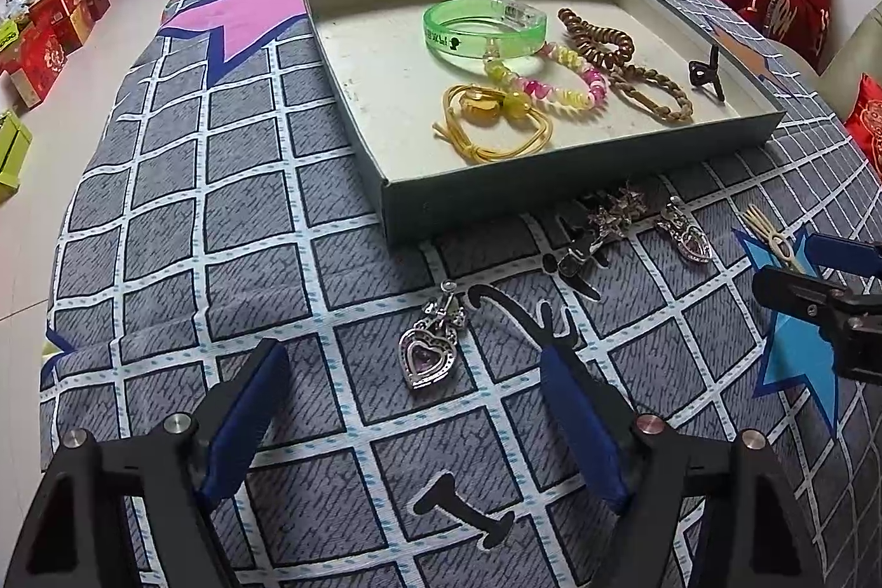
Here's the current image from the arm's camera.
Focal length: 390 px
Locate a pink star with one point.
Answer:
(237,18)
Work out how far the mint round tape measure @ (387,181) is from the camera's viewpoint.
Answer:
The camera can't see the mint round tape measure from here.
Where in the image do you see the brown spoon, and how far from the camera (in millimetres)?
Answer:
This image doesn't seem to have a brown spoon in it.
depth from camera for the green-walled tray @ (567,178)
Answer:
~141 mm
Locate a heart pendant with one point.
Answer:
(429,353)
